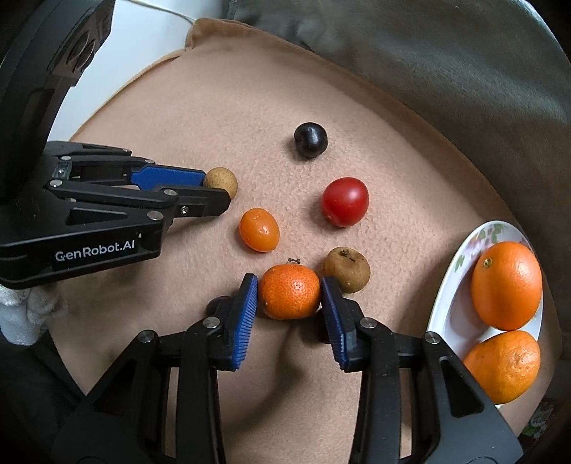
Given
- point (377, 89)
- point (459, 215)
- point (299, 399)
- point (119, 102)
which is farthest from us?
point (119, 102)

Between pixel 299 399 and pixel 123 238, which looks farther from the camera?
pixel 299 399

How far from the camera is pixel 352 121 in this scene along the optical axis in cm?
17.7

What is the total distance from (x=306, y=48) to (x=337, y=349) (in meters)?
0.281

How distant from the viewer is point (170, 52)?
0.214 m

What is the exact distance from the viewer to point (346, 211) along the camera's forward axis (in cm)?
13.2

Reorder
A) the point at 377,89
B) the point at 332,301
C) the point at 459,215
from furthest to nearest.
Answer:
the point at 377,89, the point at 459,215, the point at 332,301

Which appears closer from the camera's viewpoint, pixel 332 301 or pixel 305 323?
pixel 332 301

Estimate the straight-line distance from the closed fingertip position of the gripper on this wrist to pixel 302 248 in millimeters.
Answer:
29

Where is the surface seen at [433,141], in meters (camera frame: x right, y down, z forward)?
(0.141, -0.081, 0.167)

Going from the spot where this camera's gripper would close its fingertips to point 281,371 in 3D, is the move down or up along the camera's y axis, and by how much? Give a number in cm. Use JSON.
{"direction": "down", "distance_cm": 6.0}

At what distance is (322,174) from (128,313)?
0.624ft

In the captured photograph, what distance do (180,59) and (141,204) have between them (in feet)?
0.920

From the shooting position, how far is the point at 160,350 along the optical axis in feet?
0.200

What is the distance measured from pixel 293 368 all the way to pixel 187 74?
0.320 m

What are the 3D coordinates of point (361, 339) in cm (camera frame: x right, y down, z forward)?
(2.8, 4.3, 7.1)

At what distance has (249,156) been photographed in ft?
0.553

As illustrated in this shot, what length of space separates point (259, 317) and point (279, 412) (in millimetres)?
75

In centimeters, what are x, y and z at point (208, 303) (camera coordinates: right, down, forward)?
(-5.0, 5.0, 12.8)

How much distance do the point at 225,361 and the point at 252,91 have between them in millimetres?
222

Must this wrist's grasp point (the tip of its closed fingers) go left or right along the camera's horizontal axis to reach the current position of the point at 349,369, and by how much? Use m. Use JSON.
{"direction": "right", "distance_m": 0.021}

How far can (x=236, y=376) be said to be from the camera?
12.1cm

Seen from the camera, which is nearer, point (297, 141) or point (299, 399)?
point (299, 399)

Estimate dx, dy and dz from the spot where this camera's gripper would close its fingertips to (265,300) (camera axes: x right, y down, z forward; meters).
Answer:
(-0.013, 0.004, -0.016)

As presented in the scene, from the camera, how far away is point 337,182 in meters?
0.137

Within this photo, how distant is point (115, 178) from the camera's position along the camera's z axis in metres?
0.112

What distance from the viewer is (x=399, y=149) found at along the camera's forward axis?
0.552ft
